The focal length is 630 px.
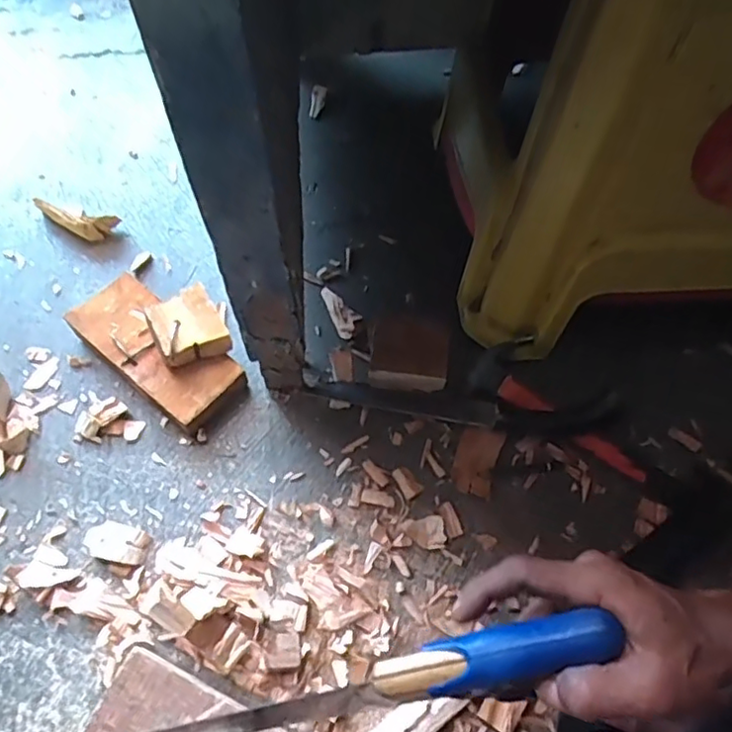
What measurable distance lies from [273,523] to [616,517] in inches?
12.26

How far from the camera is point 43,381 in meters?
0.62

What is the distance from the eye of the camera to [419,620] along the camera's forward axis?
20.85 inches

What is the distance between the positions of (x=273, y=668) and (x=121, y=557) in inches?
6.36

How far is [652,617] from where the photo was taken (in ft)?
1.06

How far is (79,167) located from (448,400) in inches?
20.43

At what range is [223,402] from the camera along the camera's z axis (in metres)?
0.61

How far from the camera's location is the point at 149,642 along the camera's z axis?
20.30 inches

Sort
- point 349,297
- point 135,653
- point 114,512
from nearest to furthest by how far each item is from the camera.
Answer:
point 135,653 < point 114,512 < point 349,297

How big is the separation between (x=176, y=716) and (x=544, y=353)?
44.5 centimetres

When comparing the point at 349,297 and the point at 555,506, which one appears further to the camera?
the point at 349,297

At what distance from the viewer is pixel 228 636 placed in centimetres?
49.9

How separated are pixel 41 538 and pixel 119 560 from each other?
7.7 centimetres

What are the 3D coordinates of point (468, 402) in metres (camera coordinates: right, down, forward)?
(0.097, 0.034, 0.597)

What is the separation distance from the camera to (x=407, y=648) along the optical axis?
520mm

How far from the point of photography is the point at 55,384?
2.030ft

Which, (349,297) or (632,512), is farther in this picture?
(349,297)

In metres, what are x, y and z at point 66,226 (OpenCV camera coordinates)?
(-0.329, -0.154, 0.691)

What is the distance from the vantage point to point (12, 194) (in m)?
0.73

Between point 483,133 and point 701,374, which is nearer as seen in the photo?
point 483,133

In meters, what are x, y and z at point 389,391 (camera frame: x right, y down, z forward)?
(0.023, 0.025, 0.618)

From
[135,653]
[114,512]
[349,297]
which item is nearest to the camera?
[135,653]

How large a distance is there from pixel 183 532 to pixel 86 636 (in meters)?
0.11
